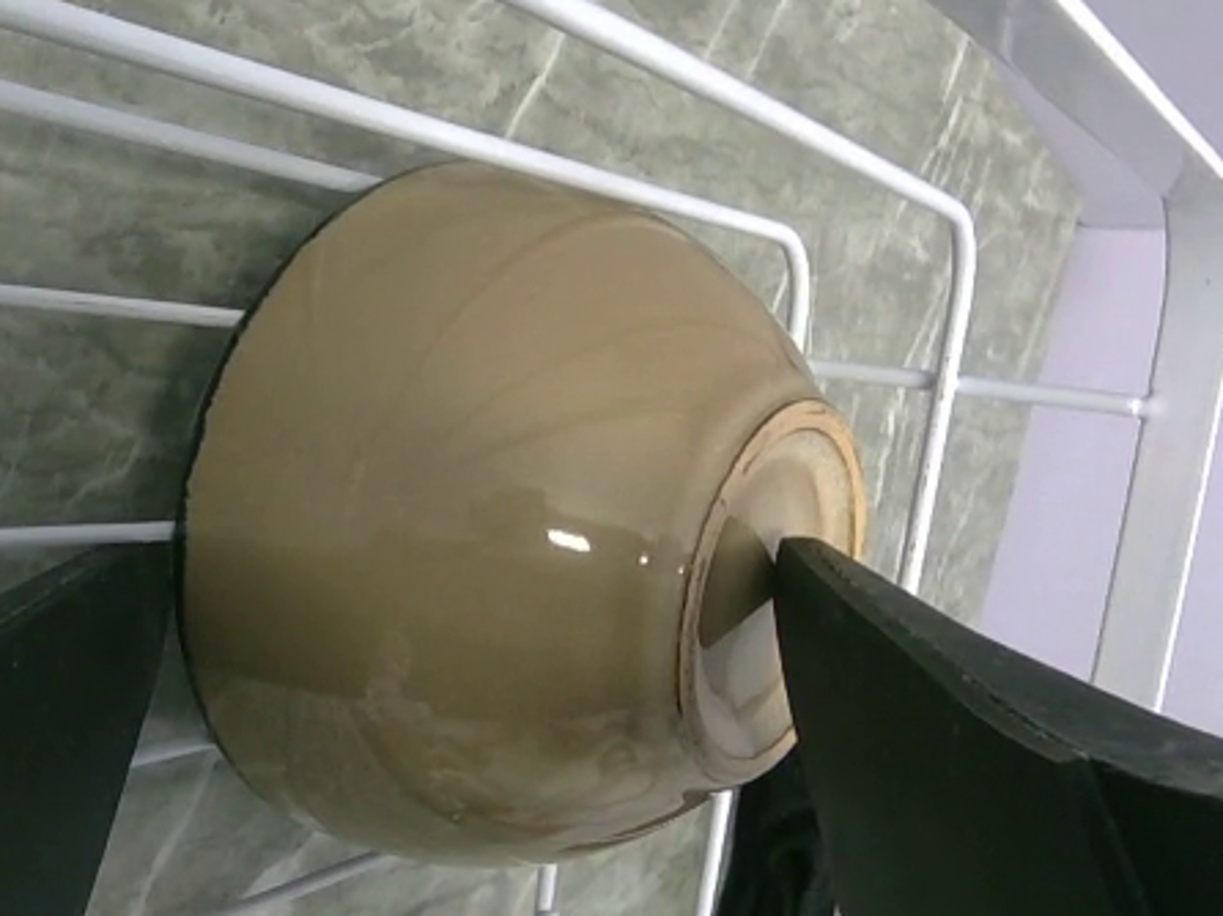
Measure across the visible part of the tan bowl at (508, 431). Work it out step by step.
Physical size ≈ 9.4 cm
Edges: (403, 855), (624, 209)
Size in pixels = √((624 − 403)² + (855 − 209)²) = 683 px
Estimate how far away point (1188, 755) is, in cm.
7.4
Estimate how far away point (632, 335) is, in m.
0.136
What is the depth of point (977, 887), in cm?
8.2
